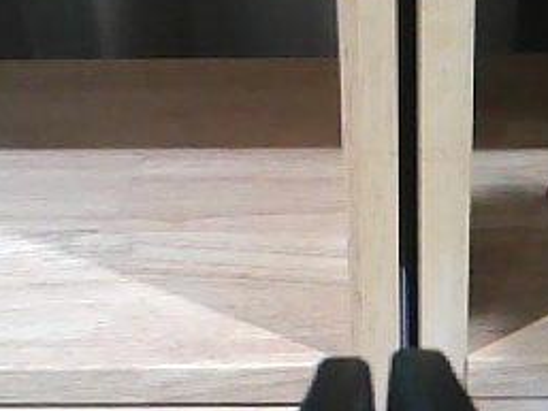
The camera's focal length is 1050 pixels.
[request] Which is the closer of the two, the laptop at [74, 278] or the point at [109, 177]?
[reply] No laptop in view
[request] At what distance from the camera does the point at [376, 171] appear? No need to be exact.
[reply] 34 cm
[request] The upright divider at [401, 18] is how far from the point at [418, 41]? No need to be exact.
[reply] 1 cm
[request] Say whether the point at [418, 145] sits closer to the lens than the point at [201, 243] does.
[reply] Yes
